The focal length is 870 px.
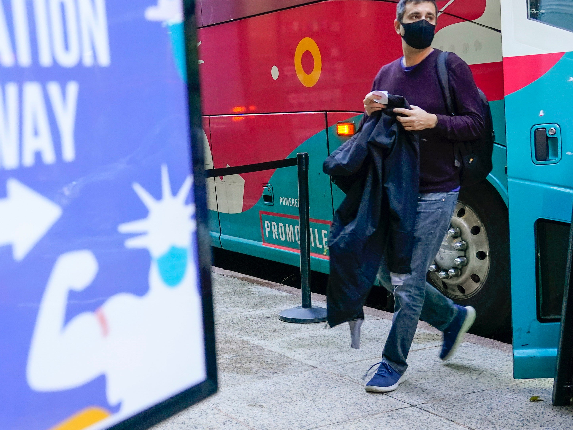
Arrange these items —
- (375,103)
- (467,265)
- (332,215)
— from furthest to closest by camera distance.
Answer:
(332,215) → (467,265) → (375,103)

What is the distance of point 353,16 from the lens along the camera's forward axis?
626 cm

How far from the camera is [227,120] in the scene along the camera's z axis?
7.92m

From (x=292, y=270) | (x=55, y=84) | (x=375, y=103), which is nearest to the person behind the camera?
(x=55, y=84)

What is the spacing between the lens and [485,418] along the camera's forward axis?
13.4 feet

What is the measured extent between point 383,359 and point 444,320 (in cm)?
45

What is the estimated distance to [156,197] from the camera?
1.67 meters

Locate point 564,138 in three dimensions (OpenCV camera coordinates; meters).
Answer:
(1.30, -0.36, 4.20)

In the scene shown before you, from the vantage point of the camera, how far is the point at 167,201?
1.70 m

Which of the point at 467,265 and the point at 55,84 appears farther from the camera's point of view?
the point at 467,265

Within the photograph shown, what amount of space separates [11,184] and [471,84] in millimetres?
3311

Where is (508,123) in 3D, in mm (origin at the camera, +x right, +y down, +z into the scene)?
(1041, -435, 4188)

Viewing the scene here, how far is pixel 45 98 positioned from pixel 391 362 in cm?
337

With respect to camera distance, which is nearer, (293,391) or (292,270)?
(293,391)

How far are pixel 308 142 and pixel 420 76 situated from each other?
98.8 inches

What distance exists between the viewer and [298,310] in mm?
6202

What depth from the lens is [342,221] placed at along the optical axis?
14.7 feet

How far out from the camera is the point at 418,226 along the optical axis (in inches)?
171

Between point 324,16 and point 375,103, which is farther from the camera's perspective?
point 324,16

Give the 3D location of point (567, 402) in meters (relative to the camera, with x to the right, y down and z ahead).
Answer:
(1.29, 0.86, 4.19)

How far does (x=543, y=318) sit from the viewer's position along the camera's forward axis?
14.2 ft

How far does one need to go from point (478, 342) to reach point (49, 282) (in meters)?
4.38

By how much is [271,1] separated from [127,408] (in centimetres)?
590
